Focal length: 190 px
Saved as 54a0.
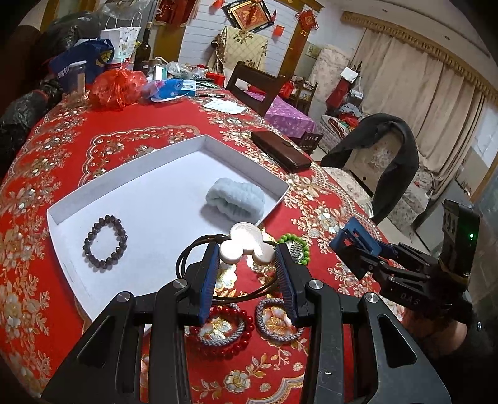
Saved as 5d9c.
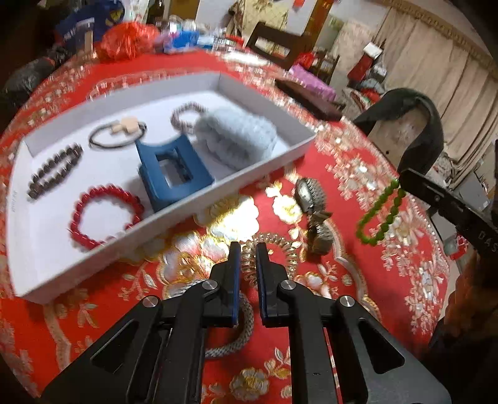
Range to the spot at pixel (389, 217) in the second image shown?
Approximately 5.6 in
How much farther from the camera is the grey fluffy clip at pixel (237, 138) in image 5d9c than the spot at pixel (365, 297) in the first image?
3.9 in
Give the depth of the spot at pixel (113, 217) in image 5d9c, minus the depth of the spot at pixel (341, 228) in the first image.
-8.5 in
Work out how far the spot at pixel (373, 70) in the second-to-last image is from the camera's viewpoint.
Approximately 85.8 in
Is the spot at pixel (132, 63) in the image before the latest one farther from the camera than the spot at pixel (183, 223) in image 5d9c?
Yep
